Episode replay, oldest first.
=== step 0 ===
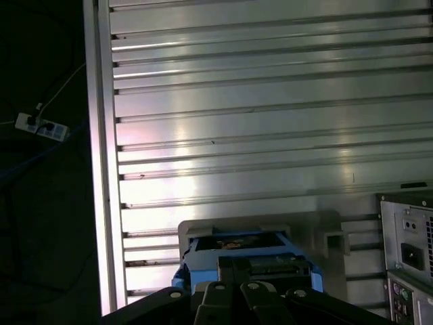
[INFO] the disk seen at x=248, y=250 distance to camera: 253 millimeters
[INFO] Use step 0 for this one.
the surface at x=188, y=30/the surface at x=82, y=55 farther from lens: The surface at x=82, y=55
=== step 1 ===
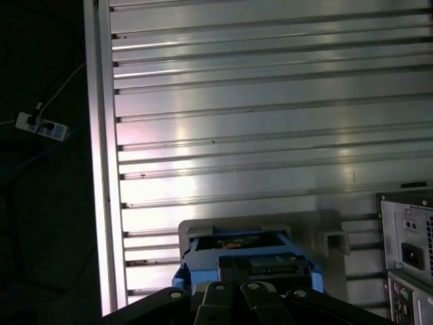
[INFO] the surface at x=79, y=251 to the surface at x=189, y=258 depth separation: 939 millimeters
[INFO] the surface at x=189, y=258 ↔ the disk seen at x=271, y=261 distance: 71 millimeters
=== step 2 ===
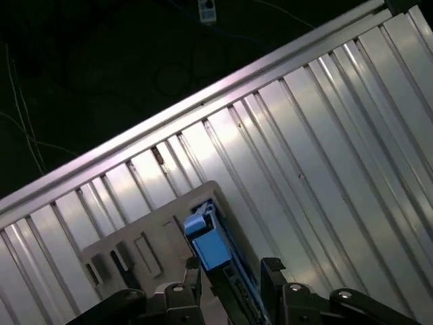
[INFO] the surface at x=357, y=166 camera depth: 364 millimeters
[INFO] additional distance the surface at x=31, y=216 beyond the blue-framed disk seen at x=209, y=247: 164 millimeters
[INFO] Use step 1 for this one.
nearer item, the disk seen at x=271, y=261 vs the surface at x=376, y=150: The disk seen at x=271, y=261
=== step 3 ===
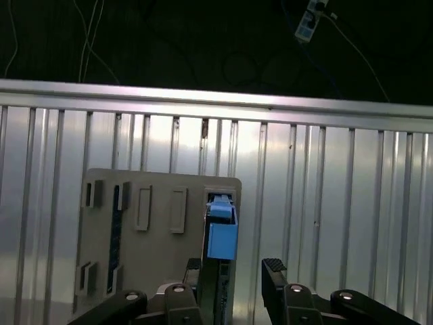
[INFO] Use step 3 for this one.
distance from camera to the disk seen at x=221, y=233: 201 millimeters
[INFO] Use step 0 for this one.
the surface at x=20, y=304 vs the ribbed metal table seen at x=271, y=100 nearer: The ribbed metal table seen at x=271, y=100
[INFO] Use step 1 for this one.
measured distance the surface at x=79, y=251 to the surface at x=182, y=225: 1031 millimeters
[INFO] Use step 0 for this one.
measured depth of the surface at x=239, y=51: 371 millimeters
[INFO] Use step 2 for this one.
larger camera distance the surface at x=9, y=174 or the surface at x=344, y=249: The surface at x=9, y=174
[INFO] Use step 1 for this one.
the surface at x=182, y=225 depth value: 359 millimeters
